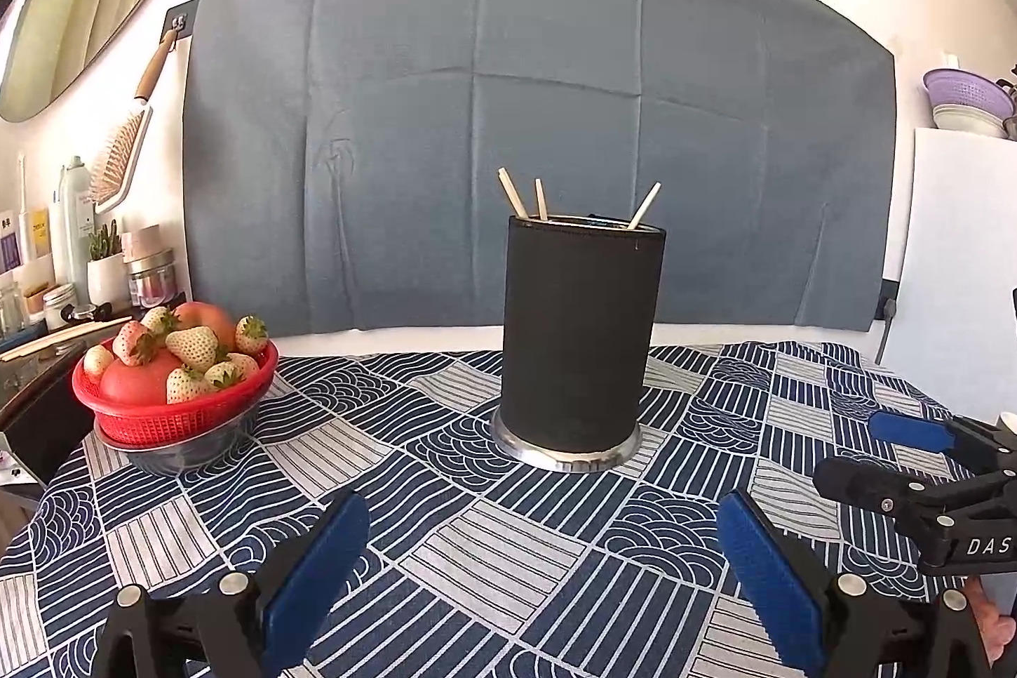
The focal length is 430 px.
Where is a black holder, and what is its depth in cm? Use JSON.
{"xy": [581, 336], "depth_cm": 25.9}
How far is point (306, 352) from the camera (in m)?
0.462
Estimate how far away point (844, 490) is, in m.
0.140
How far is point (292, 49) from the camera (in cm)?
33.5
